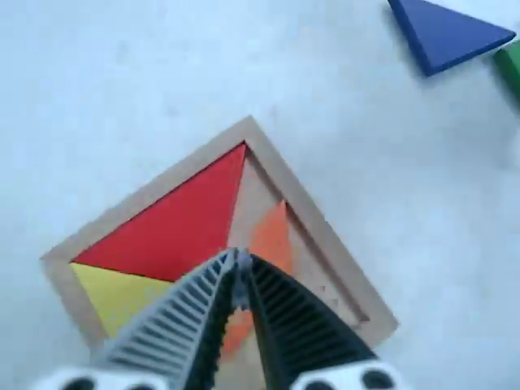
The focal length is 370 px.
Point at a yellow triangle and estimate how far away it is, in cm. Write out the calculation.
Location: (118, 294)
Edge pixels: (108, 334), (121, 273)
Span in the image = √((121 - 108)² + (334 - 273)²) = 62 px
Actual span ≈ 2.8 cm
Distance from the camera = focal length · actual span / span in the image = 370 · 2.8 / 62 = 16.7 cm
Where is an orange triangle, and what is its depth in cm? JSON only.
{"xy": [270, 244], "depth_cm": 17.4}
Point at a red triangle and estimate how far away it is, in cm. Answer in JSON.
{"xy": [183, 229], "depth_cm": 17.1}
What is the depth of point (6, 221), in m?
0.18
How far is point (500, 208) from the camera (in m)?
0.17
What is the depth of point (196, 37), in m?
0.19
